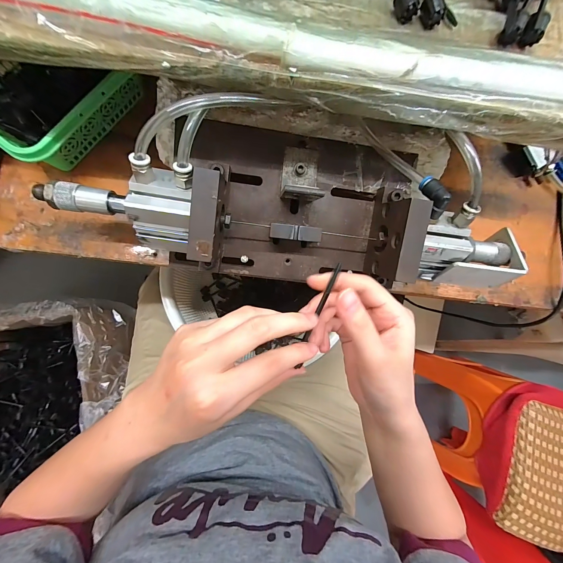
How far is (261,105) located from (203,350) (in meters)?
0.25

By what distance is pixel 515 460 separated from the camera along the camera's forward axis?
0.55 m

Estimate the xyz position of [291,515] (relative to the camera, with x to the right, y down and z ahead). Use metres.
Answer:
(0.009, 0.199, 0.224)

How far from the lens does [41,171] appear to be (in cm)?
28.5

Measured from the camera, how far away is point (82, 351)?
504mm

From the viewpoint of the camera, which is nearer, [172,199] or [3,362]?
[172,199]

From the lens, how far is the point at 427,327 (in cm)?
90.5

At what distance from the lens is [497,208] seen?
0.35 m

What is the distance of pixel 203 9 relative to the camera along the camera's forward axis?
16.2cm

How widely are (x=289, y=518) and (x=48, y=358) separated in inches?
28.80

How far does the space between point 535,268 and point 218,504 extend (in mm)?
464

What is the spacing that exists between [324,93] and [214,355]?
0.651 feet

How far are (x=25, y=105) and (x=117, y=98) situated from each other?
0.08 meters

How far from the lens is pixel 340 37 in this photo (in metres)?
0.17

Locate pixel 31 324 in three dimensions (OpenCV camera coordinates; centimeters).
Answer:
(-50.1, 8.6, 52.5)

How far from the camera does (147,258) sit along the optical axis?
0.29 m

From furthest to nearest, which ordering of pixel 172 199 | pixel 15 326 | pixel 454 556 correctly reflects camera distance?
1. pixel 15 326
2. pixel 454 556
3. pixel 172 199

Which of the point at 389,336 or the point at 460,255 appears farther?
the point at 460,255

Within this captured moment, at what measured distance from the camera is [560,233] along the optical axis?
0.36 m

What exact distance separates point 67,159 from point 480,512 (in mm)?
1106

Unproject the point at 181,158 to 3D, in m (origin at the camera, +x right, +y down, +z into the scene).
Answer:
(-0.076, -0.094, 0.199)

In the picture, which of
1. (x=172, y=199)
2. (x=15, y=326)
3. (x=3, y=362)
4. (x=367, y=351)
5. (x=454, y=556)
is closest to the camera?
(x=367, y=351)
